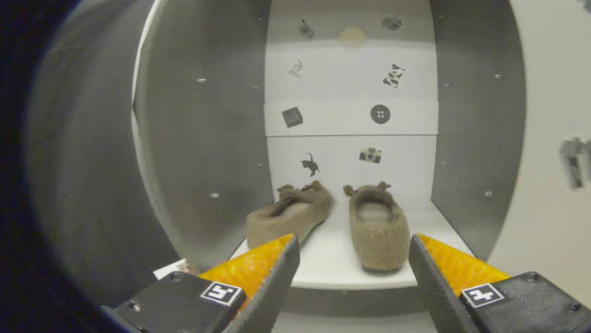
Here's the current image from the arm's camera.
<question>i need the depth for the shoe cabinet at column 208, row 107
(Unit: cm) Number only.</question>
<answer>27.6</answer>
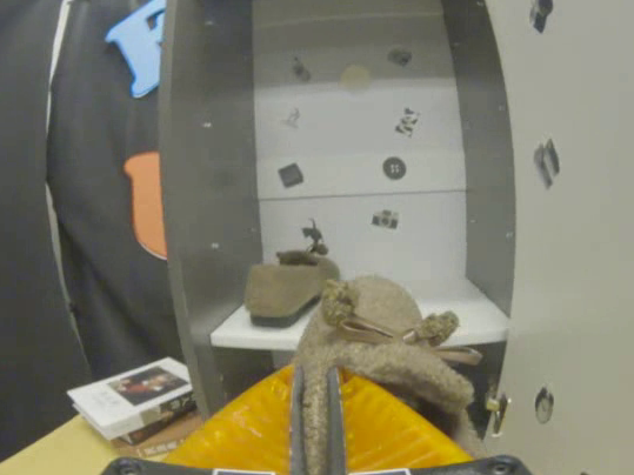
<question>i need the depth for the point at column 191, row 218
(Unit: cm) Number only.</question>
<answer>41.3</answer>
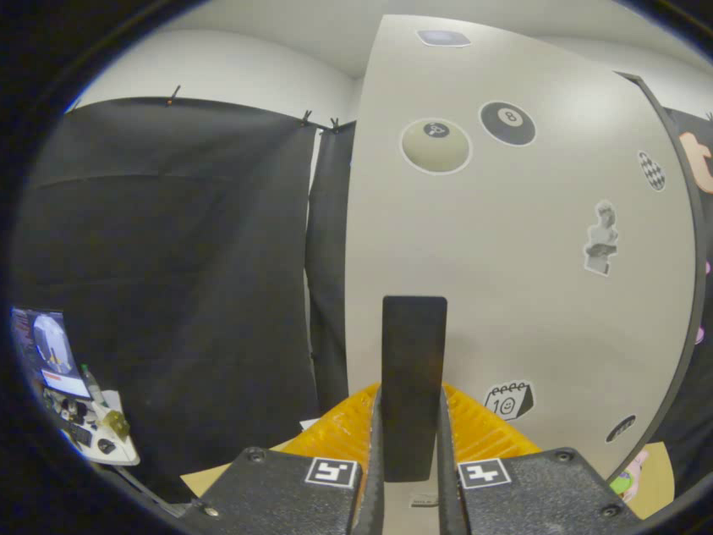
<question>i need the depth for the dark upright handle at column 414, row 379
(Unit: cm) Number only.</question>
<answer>12.9</answer>
